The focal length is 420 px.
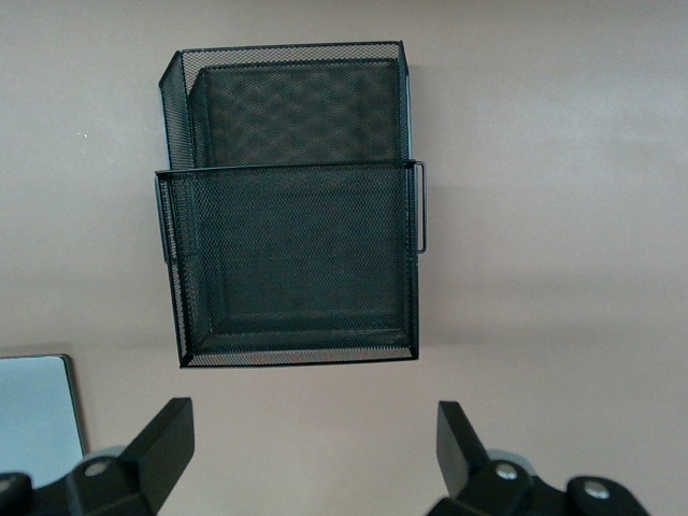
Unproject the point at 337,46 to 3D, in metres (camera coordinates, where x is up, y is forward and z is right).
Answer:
(0.244, 0.474, -0.011)

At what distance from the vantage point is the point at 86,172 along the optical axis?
54.3cm

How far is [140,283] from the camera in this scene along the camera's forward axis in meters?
0.568

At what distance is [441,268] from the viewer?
0.561m

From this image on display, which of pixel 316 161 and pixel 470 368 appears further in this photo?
pixel 470 368

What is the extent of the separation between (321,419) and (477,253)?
12.71 inches

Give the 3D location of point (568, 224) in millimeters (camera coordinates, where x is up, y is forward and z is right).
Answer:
(47, 549, 294)

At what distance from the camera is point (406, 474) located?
614 mm

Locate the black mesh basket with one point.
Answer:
[285,168]

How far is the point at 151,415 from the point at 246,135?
422mm

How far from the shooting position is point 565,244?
0.554 meters

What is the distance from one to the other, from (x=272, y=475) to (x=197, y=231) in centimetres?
38.6

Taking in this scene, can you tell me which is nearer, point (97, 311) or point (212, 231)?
point (212, 231)

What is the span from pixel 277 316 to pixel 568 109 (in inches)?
18.25

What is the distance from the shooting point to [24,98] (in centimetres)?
52.7

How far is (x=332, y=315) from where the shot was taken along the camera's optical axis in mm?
565

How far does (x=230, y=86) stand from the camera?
1.704ft
